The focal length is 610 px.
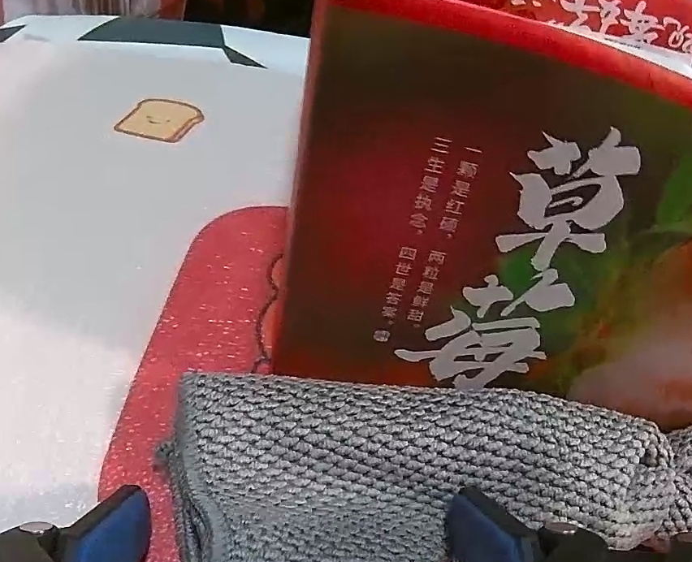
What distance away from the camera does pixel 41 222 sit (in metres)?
0.234

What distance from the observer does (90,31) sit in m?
0.416

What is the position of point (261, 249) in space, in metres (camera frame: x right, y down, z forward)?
(-0.034, -0.013, 0.244)

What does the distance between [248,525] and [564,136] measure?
0.385ft

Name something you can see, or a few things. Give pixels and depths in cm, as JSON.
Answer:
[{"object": "grey knitted cloth roll", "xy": [391, 481], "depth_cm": 15.2}, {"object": "red strawberry box", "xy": [596, 229], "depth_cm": 13.7}]

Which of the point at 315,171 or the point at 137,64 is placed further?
the point at 137,64

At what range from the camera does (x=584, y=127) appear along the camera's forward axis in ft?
0.393

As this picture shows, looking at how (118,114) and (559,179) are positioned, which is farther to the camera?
(118,114)

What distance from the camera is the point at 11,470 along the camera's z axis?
5.97 inches

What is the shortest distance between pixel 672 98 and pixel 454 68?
0.158 feet

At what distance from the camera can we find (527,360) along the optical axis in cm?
16.7

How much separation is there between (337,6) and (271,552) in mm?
123

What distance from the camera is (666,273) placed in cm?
14.3

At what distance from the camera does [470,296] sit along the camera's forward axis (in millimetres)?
153

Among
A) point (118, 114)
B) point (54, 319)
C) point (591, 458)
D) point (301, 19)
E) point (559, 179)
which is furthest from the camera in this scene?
point (301, 19)

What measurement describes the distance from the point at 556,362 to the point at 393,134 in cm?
8.5

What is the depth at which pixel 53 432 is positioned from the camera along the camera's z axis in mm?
165

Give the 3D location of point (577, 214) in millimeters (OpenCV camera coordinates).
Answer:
(54, -16, 134)
